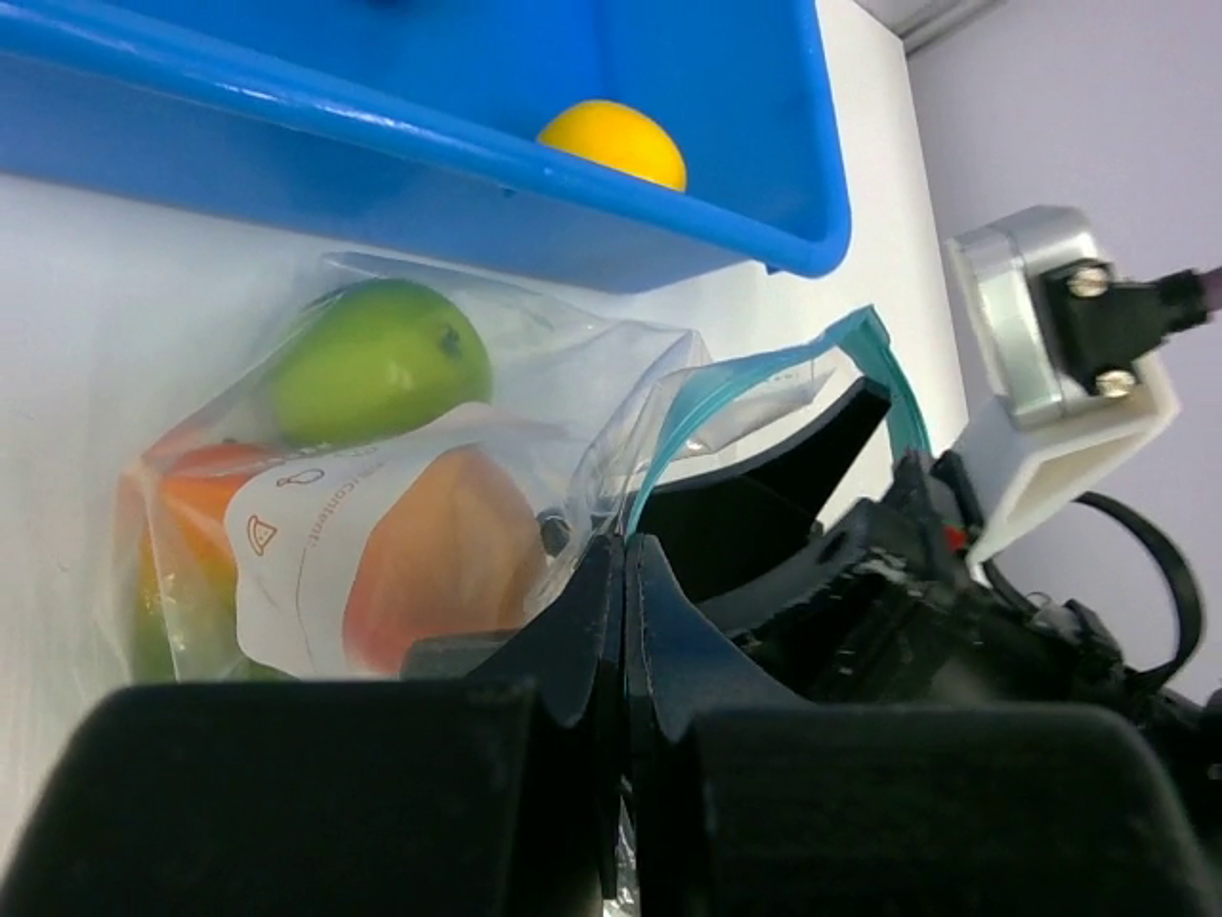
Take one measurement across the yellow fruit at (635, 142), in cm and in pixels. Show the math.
Physical size ≈ 6.3 cm
Endpoints: (557, 117), (682, 158)
Size in pixels = sqrt((682 - 557)^2 + (158 - 117)^2) = 132 px
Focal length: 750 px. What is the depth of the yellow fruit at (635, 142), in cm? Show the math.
Distance from the camera = focal length * physical size / size in pixels = 750 * 6.3 / 132 = 35.8 cm
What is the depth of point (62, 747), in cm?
23.4
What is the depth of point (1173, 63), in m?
0.64
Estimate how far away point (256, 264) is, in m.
0.30
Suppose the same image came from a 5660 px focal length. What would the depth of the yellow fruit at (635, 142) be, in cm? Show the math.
Distance from the camera = focal length * physical size / size in pixels = 5660 * 6.3 / 132 = 270.1 cm
